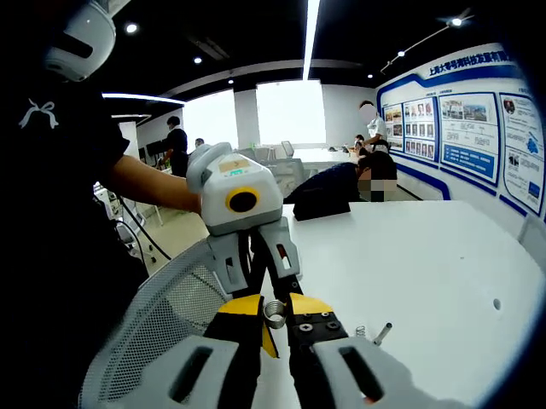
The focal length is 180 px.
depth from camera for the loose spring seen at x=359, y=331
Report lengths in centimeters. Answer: Roughly 23.2 centimeters
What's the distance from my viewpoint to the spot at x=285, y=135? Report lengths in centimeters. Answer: Roughly 435.6 centimeters
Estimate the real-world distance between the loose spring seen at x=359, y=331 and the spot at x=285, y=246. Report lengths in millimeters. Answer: Roughly 226 millimeters
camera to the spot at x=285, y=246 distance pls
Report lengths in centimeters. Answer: Roughly 17.0 centimeters
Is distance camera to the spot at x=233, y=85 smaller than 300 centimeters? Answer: No
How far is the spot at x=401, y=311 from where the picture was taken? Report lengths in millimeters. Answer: Roughly 246 millimeters
